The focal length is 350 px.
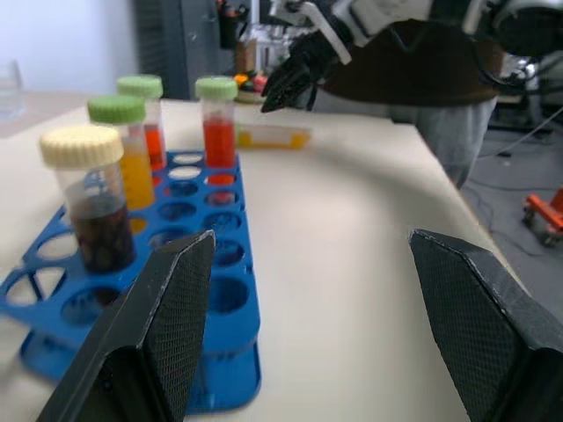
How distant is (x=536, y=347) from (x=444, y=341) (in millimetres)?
28

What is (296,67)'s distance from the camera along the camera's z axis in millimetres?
440

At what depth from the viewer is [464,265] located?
0.072 m

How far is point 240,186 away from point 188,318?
216 mm

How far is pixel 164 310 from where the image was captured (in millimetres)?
66

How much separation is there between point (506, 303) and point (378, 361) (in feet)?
0.516

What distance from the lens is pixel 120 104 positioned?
21.7 cm

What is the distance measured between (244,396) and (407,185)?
31.8 cm

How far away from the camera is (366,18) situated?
1.321 ft

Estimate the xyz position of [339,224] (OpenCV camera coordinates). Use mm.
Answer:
(56, 12, 331)

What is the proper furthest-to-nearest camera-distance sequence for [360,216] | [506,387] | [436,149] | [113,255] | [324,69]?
[436,149]
[324,69]
[360,216]
[113,255]
[506,387]

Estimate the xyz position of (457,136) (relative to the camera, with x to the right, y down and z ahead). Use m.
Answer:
(0.376, -0.161, 0.733)

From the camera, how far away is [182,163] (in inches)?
13.07

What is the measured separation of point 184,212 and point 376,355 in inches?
6.47

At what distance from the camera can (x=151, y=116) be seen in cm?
29.3

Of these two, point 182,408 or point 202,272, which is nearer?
point 182,408

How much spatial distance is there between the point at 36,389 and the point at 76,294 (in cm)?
5.3

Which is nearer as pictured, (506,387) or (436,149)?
(506,387)

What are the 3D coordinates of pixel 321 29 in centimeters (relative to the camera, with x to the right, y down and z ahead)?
(4.9, -22.3, 41.9)

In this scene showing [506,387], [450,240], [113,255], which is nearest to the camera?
[506,387]

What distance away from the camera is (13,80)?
1.857 feet

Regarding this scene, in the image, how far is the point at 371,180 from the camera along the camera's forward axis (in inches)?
16.46

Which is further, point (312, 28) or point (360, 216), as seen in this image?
point (312, 28)
